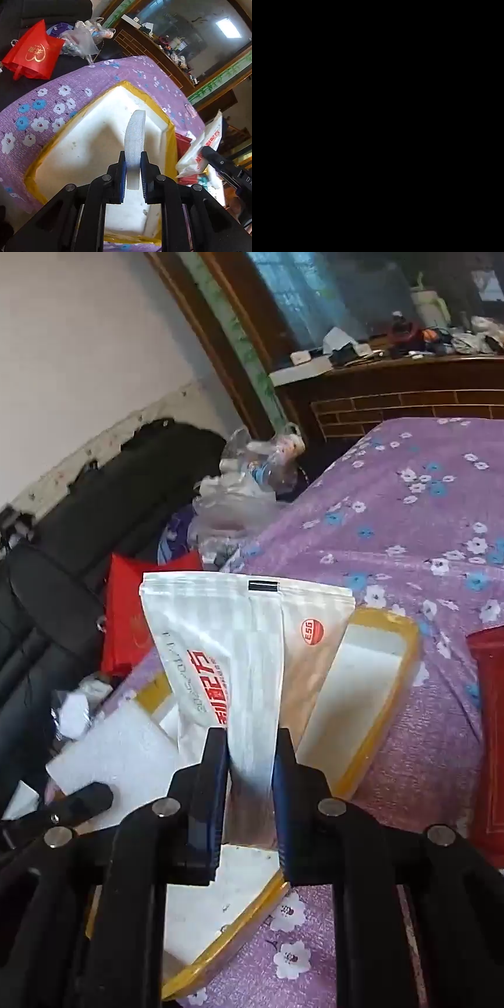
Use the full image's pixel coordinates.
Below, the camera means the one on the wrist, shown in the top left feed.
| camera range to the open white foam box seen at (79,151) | 6.0 inches |
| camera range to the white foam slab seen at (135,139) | 3.9 inches |
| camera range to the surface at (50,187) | 4.1 inches |
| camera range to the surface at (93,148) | 6.6 inches |
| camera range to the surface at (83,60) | 31.3 inches |
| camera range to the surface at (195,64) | 44.4 inches |
